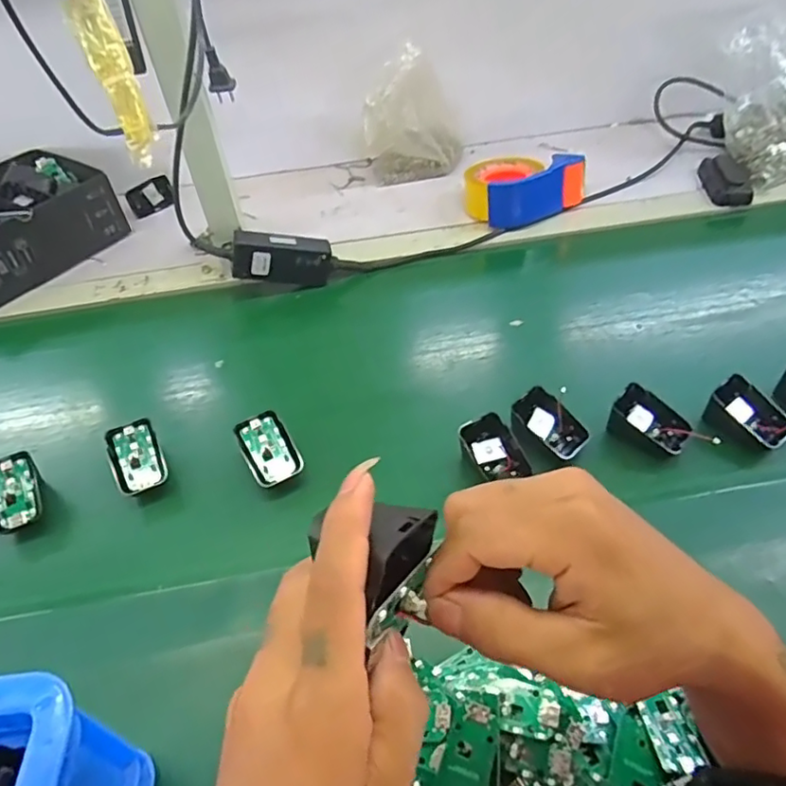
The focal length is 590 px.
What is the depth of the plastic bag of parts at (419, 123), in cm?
84.4
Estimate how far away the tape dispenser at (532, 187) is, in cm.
80.0
